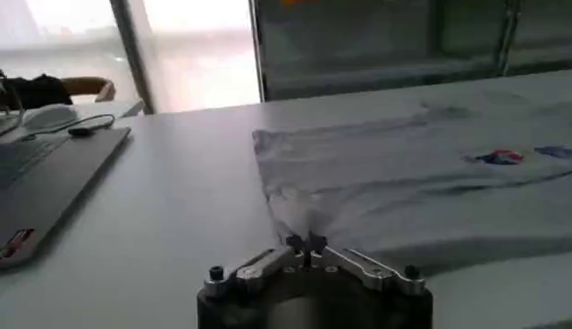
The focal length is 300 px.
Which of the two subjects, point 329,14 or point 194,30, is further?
point 194,30

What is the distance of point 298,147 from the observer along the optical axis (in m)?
0.44

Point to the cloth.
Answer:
(375, 189)

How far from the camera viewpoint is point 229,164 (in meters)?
0.41

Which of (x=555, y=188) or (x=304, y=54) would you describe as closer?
(x=555, y=188)

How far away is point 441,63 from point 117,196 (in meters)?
1.37

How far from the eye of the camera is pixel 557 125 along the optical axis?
0.45 meters

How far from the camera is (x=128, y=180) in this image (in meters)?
0.40

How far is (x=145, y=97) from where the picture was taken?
1738 millimetres

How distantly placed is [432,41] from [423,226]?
1600 millimetres

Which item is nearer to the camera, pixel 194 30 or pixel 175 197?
pixel 175 197

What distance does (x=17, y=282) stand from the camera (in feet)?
0.81

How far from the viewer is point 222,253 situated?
0.26 meters

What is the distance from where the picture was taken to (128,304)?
21.7cm

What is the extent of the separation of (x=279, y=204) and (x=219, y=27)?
1.56m

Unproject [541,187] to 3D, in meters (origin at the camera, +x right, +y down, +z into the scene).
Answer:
(0.266, 0.020, 0.306)

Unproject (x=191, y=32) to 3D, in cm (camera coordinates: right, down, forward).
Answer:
(-52.2, -74.3, 160.9)

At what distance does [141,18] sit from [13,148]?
1.37 m
